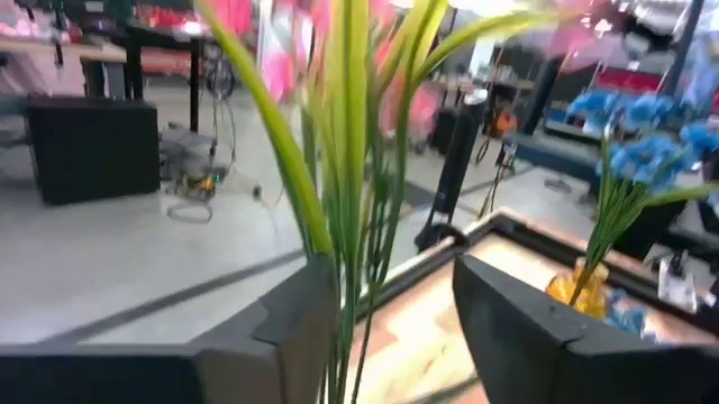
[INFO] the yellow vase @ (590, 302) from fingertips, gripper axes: 24.0 centimeters right, then 18.1 centimeters down, then 24.1 centimeters forward
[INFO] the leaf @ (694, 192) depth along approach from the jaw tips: 21.0 centimeters
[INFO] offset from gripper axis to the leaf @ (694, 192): 28.5 centimeters right, then 4.3 centimeters down
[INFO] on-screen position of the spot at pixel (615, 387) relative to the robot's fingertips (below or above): below
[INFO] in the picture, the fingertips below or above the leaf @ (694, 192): below
